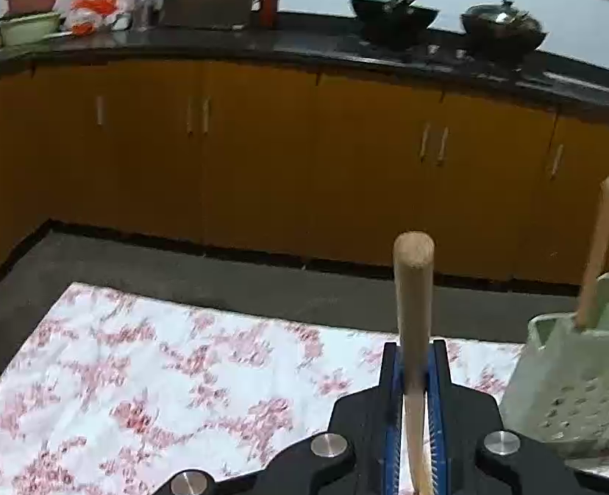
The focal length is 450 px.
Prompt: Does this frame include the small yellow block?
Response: No

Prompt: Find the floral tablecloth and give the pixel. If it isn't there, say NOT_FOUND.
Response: (x=123, y=412)

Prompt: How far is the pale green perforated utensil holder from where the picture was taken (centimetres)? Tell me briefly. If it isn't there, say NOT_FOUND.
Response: 23.1 cm or so.

